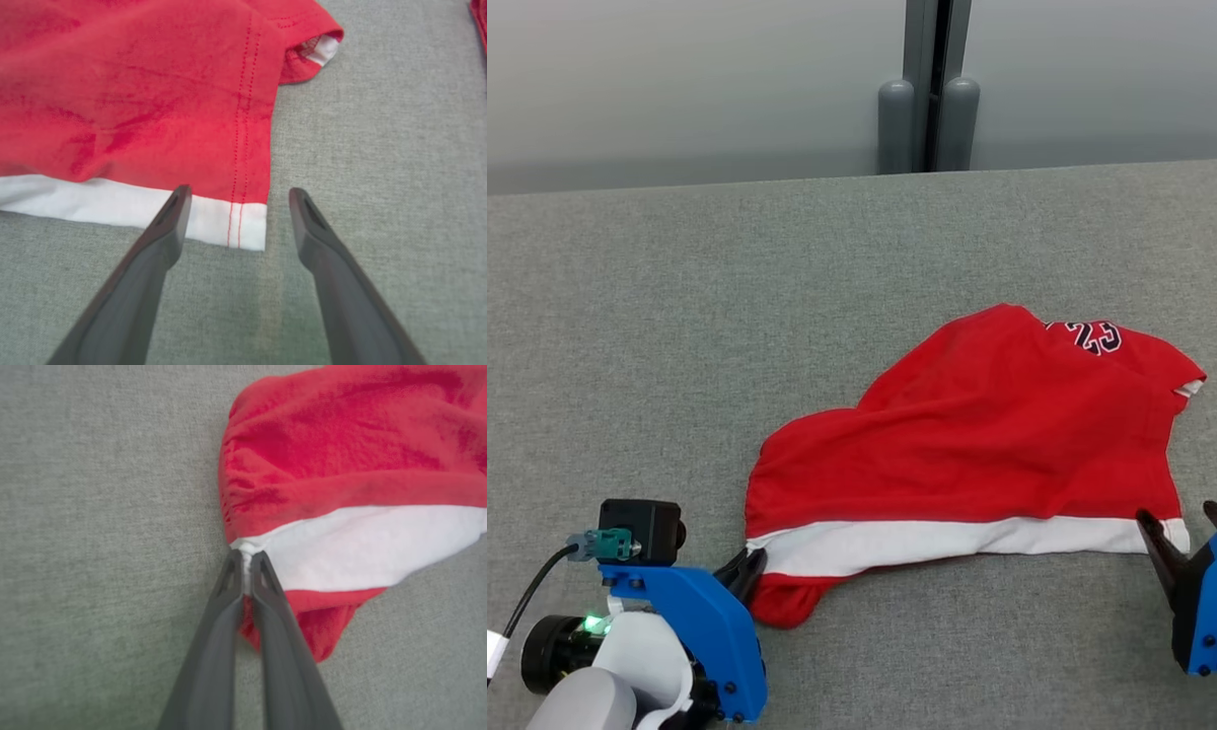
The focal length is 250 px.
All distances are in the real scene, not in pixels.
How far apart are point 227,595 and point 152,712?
0.198 feet

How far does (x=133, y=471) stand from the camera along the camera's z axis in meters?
0.117

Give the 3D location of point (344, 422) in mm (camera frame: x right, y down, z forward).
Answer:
(56, -70, 133)

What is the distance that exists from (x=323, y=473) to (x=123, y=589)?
4.38 inches

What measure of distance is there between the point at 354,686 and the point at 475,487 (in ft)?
0.482

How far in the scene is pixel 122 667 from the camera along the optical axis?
98mm

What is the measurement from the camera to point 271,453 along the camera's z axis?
124 mm

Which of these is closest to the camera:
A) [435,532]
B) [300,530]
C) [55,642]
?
[55,642]

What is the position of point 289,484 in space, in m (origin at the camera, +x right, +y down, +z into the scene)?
(0.022, -0.030, 0.116)

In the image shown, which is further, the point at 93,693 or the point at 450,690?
the point at 450,690

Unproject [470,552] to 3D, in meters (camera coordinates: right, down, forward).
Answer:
(0.173, 0.004, 0.178)

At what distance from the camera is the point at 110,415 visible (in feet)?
0.399

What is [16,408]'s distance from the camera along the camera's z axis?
11.0cm

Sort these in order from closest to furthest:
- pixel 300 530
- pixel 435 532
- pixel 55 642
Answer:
pixel 55 642, pixel 300 530, pixel 435 532

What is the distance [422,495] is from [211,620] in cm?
14.4

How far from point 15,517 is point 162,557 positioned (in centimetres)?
5.8

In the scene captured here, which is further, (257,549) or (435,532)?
(435,532)

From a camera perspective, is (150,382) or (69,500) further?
(150,382)

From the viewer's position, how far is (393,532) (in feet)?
0.435

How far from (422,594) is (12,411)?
0.242m

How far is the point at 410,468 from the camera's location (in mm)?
141

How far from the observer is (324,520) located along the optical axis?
0.124 meters

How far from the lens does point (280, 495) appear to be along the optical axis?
0.362 ft
